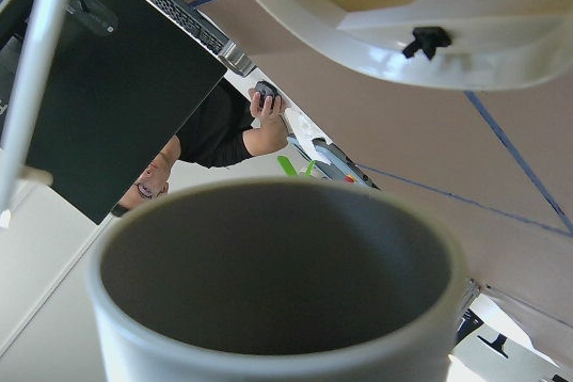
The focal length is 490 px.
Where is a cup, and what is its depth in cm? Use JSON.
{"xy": [269, 304], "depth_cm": 15.3}
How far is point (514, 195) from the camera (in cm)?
54.8
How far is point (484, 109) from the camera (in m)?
0.43
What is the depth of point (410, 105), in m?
0.53
